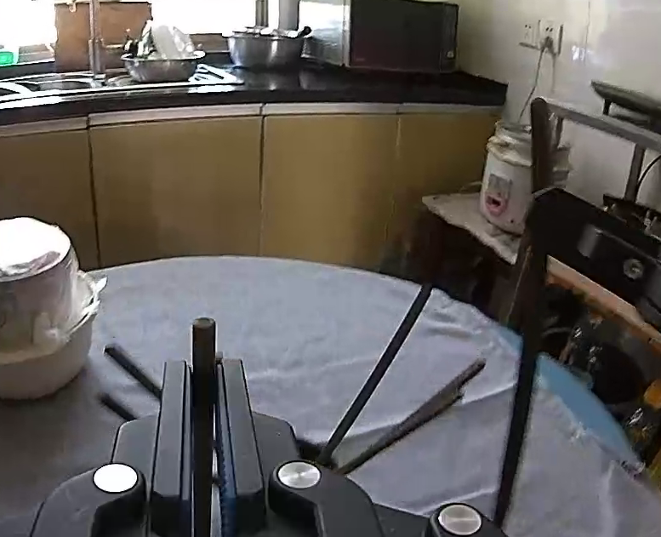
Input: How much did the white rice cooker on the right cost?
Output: I can't tell its price from the photo.
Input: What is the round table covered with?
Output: The round table is covered with a greyish cloth.
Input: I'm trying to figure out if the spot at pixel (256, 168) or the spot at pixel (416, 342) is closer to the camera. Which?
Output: the spot at pixel (416, 342)
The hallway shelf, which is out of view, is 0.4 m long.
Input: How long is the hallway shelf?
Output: 0.4 m
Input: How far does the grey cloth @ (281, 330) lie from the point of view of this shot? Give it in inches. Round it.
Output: 25 inches
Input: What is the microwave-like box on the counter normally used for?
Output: It is normally used for heating food.
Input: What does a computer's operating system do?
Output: It manages the computer's hardware and lets other programs run.
